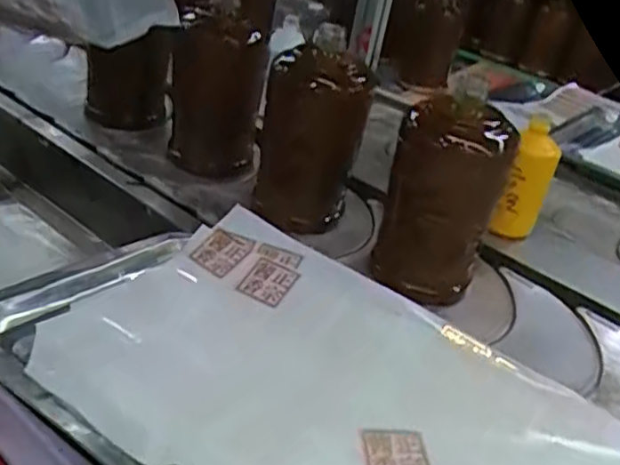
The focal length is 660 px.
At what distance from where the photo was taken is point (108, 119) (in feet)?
2.21

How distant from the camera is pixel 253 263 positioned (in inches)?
18.57

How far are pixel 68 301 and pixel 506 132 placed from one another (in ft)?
1.10

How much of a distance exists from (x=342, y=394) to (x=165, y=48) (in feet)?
1.25

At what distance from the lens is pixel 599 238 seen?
0.70 metres

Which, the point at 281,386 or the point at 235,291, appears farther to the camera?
the point at 235,291

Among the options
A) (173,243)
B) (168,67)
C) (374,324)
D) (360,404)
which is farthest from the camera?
(168,67)

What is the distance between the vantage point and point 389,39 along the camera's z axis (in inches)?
43.93

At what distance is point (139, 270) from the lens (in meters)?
0.45

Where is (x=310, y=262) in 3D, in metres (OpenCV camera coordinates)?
(0.001, 0.022, 0.472)

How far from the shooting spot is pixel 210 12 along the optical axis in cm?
61.6

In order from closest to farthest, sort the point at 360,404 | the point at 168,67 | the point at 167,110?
1. the point at 360,404
2. the point at 168,67
3. the point at 167,110

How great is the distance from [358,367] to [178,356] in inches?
4.37

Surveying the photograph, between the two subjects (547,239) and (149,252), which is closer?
(149,252)

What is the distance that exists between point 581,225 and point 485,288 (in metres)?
0.22

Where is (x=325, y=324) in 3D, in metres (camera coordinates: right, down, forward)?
(0.010, 0.061, 0.437)

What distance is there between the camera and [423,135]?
1.661 ft

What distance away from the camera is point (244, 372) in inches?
15.38

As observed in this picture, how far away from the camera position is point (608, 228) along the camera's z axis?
2.394 ft

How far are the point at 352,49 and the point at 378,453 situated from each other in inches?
31.31

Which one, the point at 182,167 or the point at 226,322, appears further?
the point at 182,167

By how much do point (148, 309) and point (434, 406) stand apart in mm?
186

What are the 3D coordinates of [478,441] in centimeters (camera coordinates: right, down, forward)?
(9.5, 11.8, 36.8)
